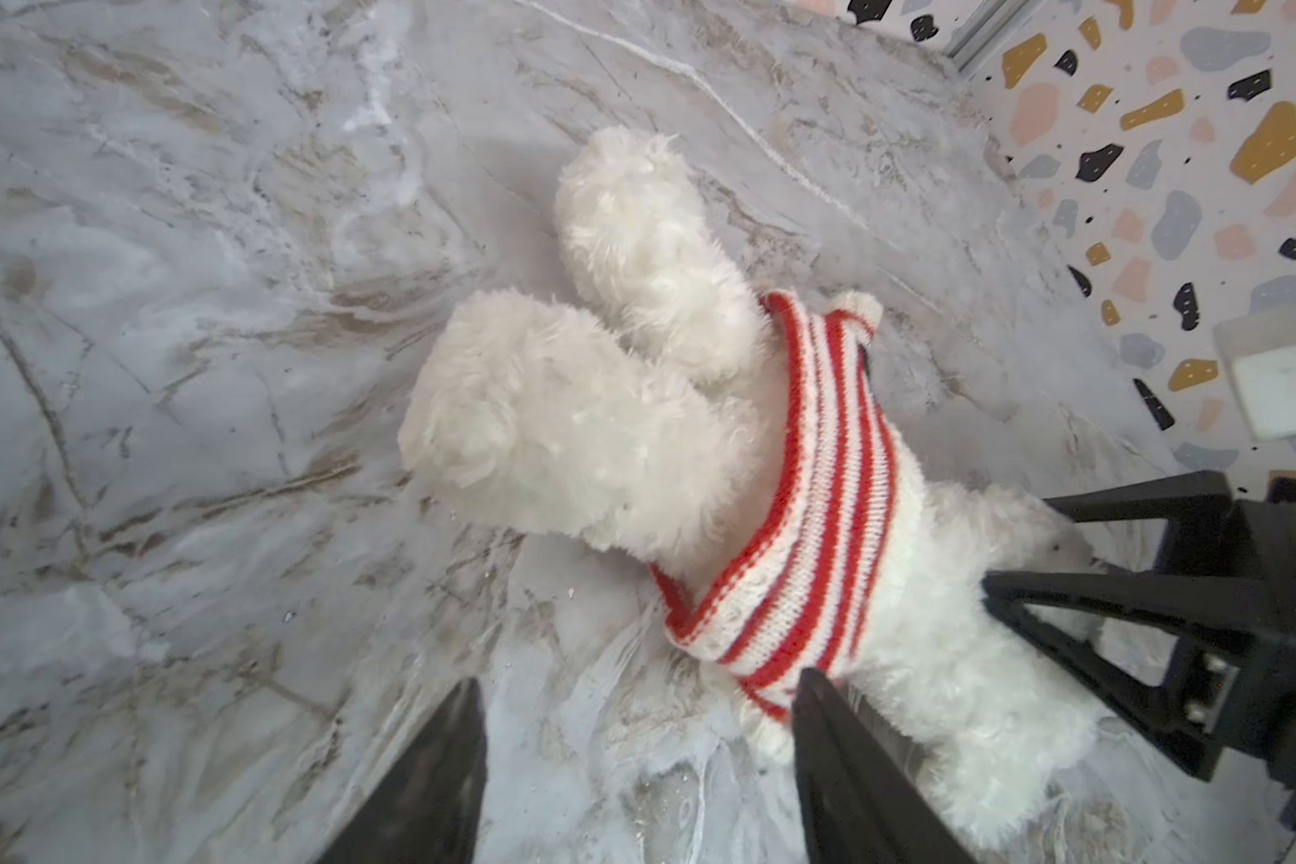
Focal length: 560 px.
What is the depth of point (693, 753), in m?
0.235
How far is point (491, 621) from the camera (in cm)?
22.2
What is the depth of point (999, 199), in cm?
56.7
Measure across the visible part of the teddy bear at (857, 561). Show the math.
Real size ≈ 28.7 cm
Opposite edges: (531, 297), (1089, 749)
Apparent size = √((1089 - 531)² + (749 - 297)²) = 718 px
